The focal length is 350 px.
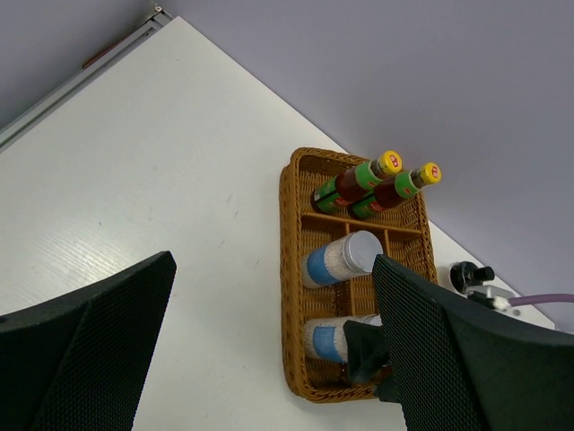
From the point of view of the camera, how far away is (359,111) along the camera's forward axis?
64.6 cm

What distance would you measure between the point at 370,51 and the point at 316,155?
185 millimetres

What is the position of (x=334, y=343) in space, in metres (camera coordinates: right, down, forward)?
(0.065, 0.165, 0.459)

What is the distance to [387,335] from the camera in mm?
130

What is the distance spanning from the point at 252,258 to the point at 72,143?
0.310 m

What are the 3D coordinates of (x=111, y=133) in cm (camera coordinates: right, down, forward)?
(-26.1, -12.7, 52.4)

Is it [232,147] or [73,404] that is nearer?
[73,404]

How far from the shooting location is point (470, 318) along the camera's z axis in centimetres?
8.1

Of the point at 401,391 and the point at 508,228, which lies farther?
the point at 508,228

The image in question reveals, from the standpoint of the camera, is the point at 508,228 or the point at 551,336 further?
the point at 508,228

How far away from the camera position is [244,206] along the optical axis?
58.1 centimetres

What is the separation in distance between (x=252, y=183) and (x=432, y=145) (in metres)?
0.332

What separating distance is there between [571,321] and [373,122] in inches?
27.56

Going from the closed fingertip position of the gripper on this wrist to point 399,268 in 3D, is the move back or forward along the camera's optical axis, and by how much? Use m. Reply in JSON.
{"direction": "back", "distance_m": 0.027}

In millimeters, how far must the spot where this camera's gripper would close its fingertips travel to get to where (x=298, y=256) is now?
382

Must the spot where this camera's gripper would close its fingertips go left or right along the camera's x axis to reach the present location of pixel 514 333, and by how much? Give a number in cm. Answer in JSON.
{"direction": "right", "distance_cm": 5.1}

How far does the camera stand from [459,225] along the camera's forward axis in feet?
2.478

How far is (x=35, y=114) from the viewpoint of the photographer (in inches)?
19.41

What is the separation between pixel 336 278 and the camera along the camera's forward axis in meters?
0.498

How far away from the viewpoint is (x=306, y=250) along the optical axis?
599mm

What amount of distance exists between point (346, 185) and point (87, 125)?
0.398 meters

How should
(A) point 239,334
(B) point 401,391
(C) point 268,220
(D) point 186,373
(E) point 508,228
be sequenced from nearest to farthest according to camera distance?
(B) point 401,391, (D) point 186,373, (A) point 239,334, (C) point 268,220, (E) point 508,228

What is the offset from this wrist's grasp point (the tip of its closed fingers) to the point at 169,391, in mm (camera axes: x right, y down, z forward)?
(-144, 206, 298)

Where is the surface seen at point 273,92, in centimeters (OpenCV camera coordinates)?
(-2.5, -24.7, 68.9)

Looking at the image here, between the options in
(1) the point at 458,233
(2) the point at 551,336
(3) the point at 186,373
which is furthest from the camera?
(1) the point at 458,233

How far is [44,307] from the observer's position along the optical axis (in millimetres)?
88

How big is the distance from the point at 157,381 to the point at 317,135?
20.01 inches
